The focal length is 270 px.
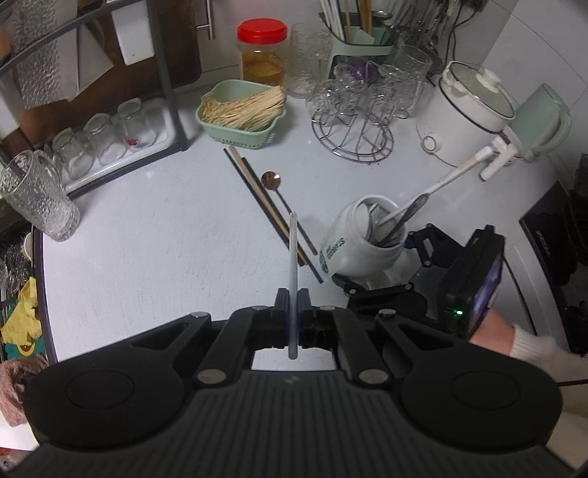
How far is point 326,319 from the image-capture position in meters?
0.107

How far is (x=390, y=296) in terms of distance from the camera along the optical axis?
0.950 ft

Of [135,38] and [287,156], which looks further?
[287,156]

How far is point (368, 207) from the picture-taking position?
0.305 metres

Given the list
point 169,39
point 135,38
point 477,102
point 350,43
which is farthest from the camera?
point 350,43

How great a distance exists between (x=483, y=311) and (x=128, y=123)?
0.560 meters

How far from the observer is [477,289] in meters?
0.185

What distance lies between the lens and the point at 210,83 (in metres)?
0.529

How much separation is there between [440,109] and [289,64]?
31.5cm

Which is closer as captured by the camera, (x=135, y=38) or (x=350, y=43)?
(x=135, y=38)

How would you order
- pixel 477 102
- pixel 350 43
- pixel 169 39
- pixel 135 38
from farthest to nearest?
pixel 350 43 > pixel 477 102 > pixel 169 39 > pixel 135 38

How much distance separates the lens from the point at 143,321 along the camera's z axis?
0.323 metres

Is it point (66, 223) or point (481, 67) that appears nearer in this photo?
point (66, 223)

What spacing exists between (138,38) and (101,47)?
58mm

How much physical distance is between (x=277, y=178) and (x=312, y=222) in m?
0.092

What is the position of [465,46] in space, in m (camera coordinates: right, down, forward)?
(0.613, -0.656, 0.673)

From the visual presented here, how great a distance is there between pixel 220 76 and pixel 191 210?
12.96 inches

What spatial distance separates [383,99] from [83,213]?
23.05 inches

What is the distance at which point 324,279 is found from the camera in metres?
0.384

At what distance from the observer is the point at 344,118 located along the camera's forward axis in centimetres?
53.3

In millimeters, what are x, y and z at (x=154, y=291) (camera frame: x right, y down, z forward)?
(-193, 85, 344)

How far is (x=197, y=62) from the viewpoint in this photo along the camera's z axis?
394 millimetres

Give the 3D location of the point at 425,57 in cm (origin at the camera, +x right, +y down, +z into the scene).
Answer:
(28.4, -37.4, 45.9)
